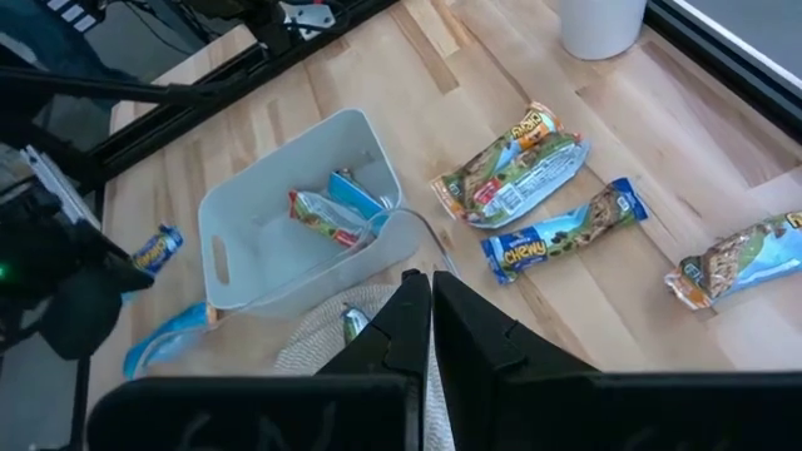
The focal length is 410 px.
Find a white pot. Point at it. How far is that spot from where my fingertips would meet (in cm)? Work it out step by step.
Where the fingertips would meet: pixel (438, 292), depth ≈ 10.9 cm
White pot: pixel (599, 23), depth ≈ 37.1 cm
Ahead = object depth − fingertip depth = 37.1 − 10.9 = 26.2 cm
Right of the fingertips ≈ 17.4 cm
Down from the fingertips ≈ -20.2 cm
Straight-line distance = √(ahead² + right² + down²) = √(26.2² + 17.4² + (-20.2)²) = 37.4 cm
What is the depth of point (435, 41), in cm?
50.6
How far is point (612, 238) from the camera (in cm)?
33.0
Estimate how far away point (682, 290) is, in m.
0.281
